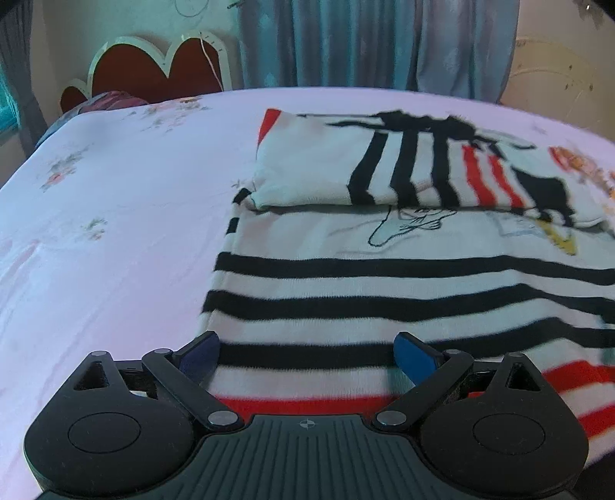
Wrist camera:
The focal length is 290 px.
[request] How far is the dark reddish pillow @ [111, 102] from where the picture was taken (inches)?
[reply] 40.3 inches
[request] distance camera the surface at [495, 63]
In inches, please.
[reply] 38.9 inches
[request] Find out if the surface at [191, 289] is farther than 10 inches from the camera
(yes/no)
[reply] No
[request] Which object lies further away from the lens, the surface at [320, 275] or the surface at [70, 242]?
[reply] The surface at [70, 242]
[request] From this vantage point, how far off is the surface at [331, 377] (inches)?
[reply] 5.0 inches
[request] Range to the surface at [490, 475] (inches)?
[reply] 1.4 inches
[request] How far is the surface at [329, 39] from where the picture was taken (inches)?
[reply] 44.2 inches
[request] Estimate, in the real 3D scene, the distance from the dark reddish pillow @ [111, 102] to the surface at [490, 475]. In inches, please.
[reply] 65.6 inches
